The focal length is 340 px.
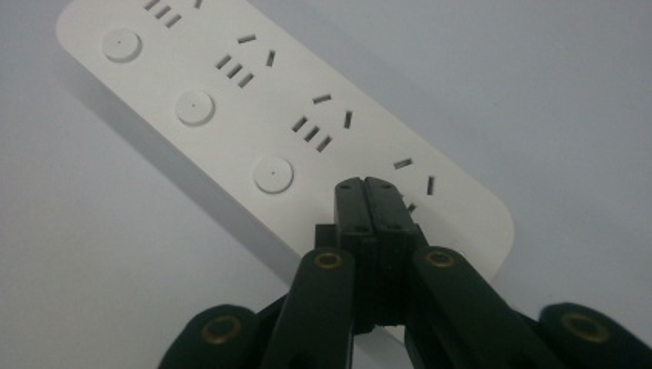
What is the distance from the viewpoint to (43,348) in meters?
0.14

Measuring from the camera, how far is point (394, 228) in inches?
3.00

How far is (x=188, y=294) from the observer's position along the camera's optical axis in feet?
0.47

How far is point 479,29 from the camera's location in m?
0.19

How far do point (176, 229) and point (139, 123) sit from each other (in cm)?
5.6

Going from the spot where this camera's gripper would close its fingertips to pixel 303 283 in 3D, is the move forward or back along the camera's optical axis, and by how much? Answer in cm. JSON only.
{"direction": "back", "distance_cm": 4.9}

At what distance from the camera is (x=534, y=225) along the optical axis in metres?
0.16

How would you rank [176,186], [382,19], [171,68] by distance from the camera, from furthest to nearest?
[382,19], [176,186], [171,68]

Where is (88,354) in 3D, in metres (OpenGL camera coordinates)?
(-0.098, -0.070, -0.137)

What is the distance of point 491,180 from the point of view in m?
0.16

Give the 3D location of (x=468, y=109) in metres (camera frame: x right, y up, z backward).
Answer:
(0.074, 0.039, -0.173)

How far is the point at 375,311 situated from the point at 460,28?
173mm

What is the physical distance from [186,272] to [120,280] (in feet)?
0.09

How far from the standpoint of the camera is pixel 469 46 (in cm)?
18.4

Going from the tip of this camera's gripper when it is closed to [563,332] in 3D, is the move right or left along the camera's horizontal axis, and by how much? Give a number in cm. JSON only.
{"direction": "right", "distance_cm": 3.0}

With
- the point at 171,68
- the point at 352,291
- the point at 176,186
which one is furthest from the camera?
the point at 176,186

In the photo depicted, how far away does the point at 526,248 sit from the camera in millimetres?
158

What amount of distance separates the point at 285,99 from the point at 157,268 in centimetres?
9.2

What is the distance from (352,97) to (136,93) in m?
0.09

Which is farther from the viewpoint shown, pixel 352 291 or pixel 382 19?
pixel 382 19

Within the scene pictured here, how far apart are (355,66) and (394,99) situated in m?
0.03

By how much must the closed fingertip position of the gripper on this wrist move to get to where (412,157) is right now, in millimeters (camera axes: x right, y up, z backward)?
(25, 17, -18)

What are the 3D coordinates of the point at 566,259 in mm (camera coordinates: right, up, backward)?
(115, -36, -158)

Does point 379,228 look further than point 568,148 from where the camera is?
No

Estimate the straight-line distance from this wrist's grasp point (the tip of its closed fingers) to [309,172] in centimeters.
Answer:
2.3

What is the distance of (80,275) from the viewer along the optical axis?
0.14 meters

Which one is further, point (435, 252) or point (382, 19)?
point (382, 19)
